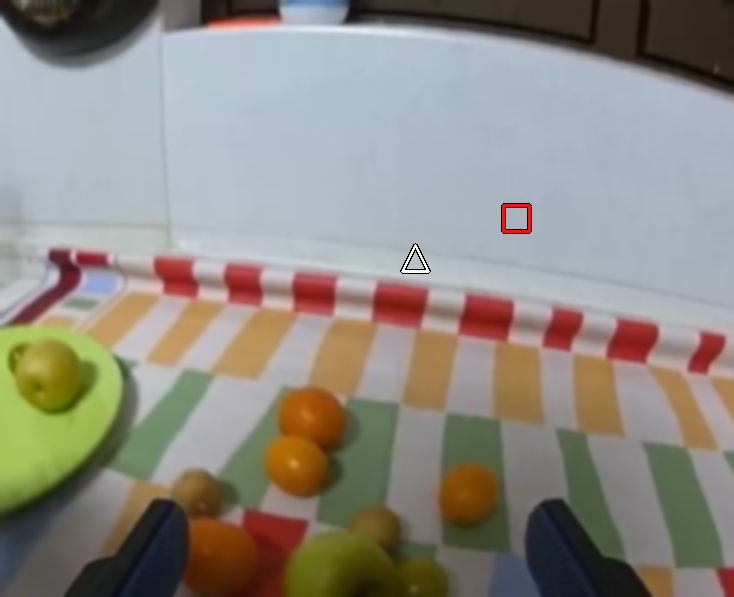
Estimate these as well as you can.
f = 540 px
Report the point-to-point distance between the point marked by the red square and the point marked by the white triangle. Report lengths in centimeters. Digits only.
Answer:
9.3
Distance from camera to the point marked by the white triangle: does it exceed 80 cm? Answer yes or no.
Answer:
no
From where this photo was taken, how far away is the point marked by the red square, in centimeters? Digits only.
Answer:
43.2
